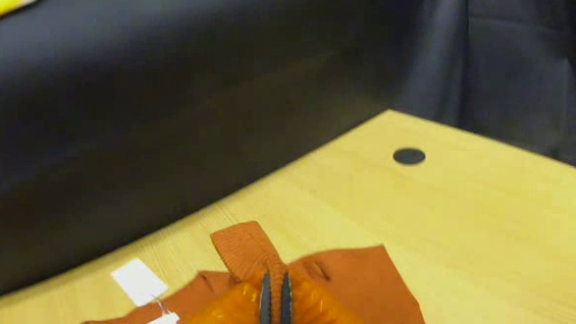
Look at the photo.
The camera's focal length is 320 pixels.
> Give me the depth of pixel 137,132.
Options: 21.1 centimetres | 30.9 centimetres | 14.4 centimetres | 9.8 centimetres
30.9 centimetres
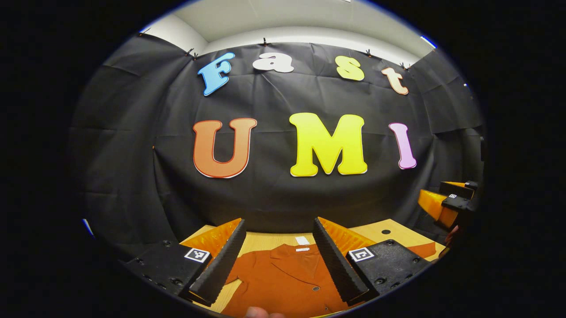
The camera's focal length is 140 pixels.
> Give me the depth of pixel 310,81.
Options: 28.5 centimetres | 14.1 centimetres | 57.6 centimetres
57.6 centimetres
